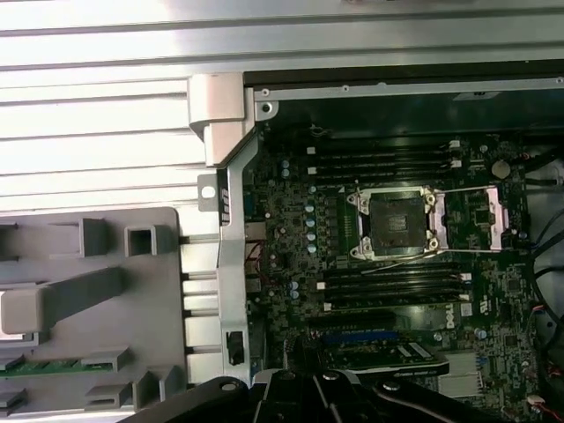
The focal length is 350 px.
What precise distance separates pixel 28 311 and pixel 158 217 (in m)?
0.161

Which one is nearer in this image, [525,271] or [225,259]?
[225,259]

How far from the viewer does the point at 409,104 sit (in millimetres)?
243

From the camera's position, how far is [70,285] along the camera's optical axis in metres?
0.276

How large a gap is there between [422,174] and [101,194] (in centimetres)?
34.5

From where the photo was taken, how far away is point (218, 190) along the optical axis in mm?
228

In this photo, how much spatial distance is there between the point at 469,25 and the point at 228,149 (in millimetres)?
350

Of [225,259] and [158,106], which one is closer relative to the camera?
[225,259]

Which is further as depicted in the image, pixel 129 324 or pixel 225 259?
pixel 129 324

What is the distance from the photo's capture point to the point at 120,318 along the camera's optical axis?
1.216 feet

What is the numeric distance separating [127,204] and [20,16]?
0.787ft

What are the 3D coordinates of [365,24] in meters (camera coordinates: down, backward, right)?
(-0.217, -0.391, 0.095)

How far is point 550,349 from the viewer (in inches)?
14.45

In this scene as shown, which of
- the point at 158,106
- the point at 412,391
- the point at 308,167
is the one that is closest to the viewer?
the point at 412,391

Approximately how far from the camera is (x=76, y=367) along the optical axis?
1.141 feet

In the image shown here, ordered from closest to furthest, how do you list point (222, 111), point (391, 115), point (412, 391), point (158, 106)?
point (412, 391) → point (222, 111) → point (391, 115) → point (158, 106)

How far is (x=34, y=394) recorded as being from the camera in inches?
14.38

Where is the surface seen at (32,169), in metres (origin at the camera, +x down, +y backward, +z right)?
(-0.051, -0.379, -0.273)

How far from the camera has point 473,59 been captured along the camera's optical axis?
391 millimetres

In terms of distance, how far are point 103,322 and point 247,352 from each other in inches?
9.22

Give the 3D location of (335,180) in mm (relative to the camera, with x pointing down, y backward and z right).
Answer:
(-38, -364, 56)

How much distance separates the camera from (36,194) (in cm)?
38.0

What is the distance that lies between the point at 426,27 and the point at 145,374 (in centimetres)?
48.2
